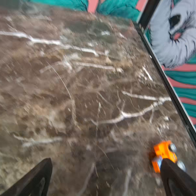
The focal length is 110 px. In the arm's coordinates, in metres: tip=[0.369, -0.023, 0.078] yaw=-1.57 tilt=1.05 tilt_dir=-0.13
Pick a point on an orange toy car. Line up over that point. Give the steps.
Orange toy car: at (164, 152)
Going straight down, the gripper lands at: (93, 169)
Offset right in the picture: about 0.100 m
Offset up in the picture: about 0.020 m
Picture right, in the arm's axes = (cos(yaw), sin(yaw)) = (cos(-1.57), sin(-1.57)) = (0.001, -1.000)
Picture up, in the arm's axes = (-sin(yaw), cos(yaw)) = (1.000, 0.001)
Move = offset right * picture right + offset up * picture up = 0.100 * (0.001, -1.000) + 0.020 * (1.000, 0.001) = (0.020, -0.100) m
Goal = tip + move = (0.369, -0.023) + (0.020, -0.100) = (0.389, -0.123) m
Length of the move = sqrt(0.020^2 + (-0.100)^2) = 0.102 m
Lined up before the move (within 0.02 m)? 0.102 >= 0.02, so no
